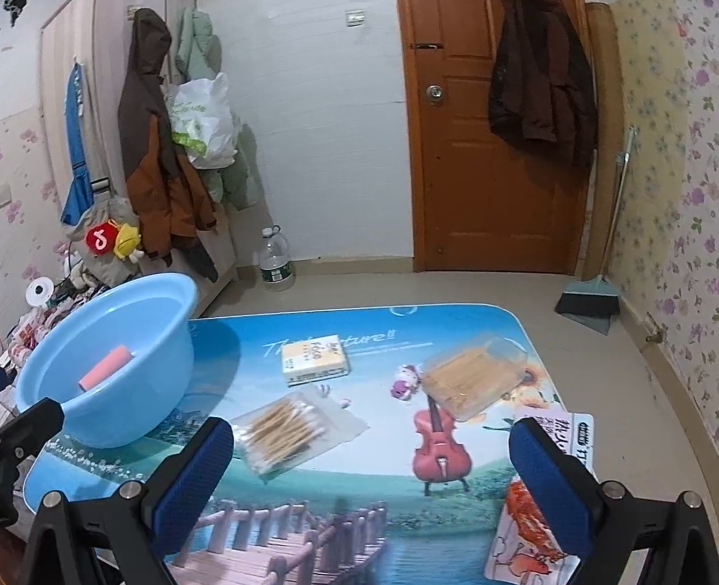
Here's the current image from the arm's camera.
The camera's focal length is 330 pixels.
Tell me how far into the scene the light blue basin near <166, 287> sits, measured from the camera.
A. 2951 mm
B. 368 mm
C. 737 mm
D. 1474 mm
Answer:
B. 368 mm
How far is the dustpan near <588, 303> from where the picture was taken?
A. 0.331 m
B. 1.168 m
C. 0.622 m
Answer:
B. 1.168 m
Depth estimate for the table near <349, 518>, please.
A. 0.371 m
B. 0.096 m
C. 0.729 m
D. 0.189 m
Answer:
D. 0.189 m
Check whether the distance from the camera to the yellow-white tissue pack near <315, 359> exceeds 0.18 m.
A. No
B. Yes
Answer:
B. Yes
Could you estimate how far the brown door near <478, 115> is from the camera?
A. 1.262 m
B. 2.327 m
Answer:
A. 1.262 m
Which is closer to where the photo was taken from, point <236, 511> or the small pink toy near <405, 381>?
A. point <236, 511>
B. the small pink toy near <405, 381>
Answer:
A. point <236, 511>
